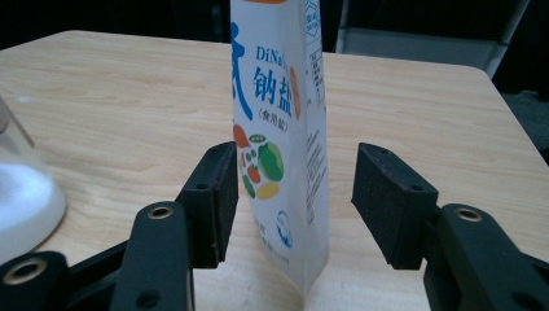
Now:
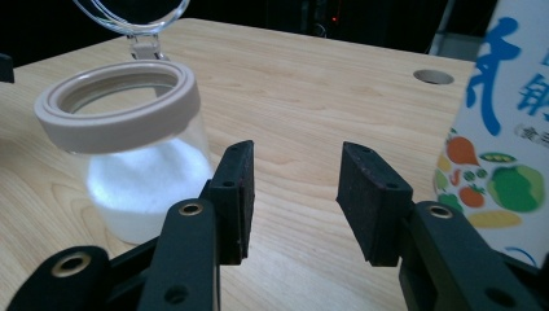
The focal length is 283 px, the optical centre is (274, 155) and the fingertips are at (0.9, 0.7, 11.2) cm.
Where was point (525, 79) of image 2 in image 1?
[253, 72]
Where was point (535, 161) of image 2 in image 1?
[273, 137]
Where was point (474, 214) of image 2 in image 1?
[259, 189]
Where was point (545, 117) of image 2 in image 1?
[269, 101]
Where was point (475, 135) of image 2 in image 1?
[243, 121]
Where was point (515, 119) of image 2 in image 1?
[257, 105]
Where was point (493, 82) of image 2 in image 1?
[239, 75]
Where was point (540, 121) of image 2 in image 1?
[268, 104]
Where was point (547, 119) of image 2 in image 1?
[268, 103]
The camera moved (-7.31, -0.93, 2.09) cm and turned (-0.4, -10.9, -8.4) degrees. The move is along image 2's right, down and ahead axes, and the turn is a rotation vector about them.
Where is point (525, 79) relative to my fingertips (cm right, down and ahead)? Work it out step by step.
Same point in image 1: (253, 72)
Lens distortion: small
Without the rotation = (253, 72) rotated by (0.4, 10.9, 8.4) degrees = (320, 71)
Parallax in x = 320 - 525 = -205 px
Pixels from centre = 320 - 274 = 46 px
Depth = (focal length * move right - pixels from centre * move ahead) / parallax = (283 * (-7.31) - 46 * 2.09) / (-205) = (-2068.73 - 96.14) / (-205) = -2164.87 / (-205) = 10.6 cm
Right of the camera = (x - centre x) * depth / focal length = (525 - 274) * 10.6 / 283 = 9.4 cm
Down from the camera = (y - centre y) * depth / focal length = (79 - 155) * 10.6 / 283 = -2.8 cm
Offset = (right, down, depth) - fingertips = (9.4, -2.8, 10.6) - (0.9, 0.7, 11.2) = (8.5, -3.5, -0.6) cm
Between the fingers? no
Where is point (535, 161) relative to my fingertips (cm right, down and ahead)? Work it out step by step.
Same point in image 1: (273, 137)
Lens distortion: small
Without the rotation = (273, 137) rotated by (0.4, 10.9, 8.4) degrees = (330, 139)
Parallax in x = 330 - 535 = -205 px
Pixels from centre = 330 - 274 = 56 px
Depth = (focal length * move right - pixels from centre * move ahead) / parallax = (283 * (-7.31) - 56 * 2.09) / (-205) = (-2068.73 - 117.04) / (-205) = -2185.77 / (-205) = 10.7 cm
Right of the camera = (x - centre x) * depth / focal length = (535 - 274) * 10.7 / 283 = 9.9 cm
Down from the camera = (y - centre y) * depth / focal length = (161 - 155) * 10.7 / 283 = 0.2 cm
Offset = (right, down, depth) - fingertips = (9.9, 0.2, 10.7) - (0.9, 0.7, 11.2) = (9.0, -0.5, -0.5) cm
Between the fingers? no
